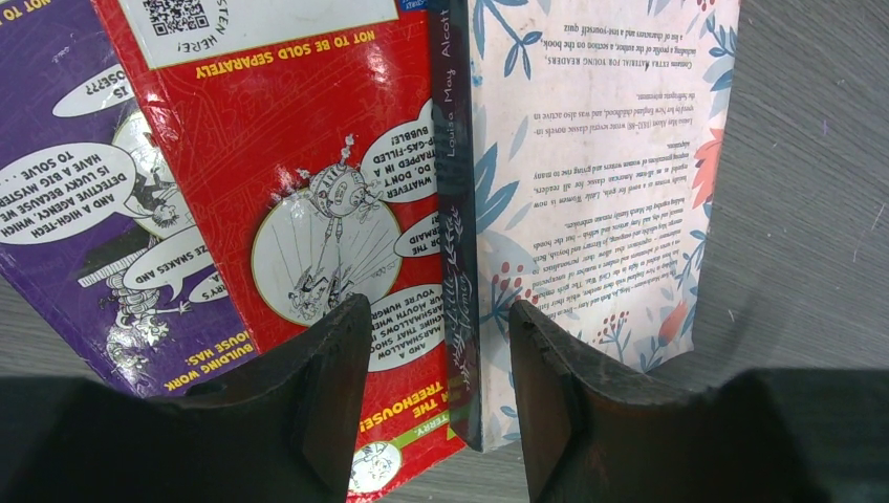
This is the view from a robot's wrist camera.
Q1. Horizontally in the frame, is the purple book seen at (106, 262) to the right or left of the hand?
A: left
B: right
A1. A

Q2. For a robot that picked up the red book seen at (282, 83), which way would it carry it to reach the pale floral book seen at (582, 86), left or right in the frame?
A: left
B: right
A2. B

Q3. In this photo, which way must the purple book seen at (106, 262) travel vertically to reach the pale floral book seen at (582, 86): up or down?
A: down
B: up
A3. B

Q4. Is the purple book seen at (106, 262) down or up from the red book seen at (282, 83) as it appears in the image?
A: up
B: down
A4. B

